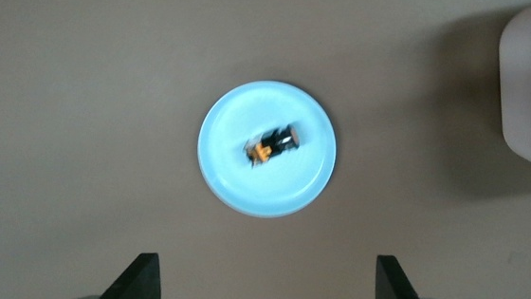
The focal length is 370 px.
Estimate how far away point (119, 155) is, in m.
0.52
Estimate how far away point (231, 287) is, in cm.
56.1
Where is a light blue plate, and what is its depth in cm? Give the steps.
Position in the image: (276, 188)
Edge pixels: (198, 149), (335, 149)
Size in pixels = 335 − 198 = 137 px
Physical size ≈ 18.6 cm
Depth = focal length × physical size / size in pixels = 370 × 18.6 / 137 = 50.2 cm
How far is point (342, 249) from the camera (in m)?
0.54
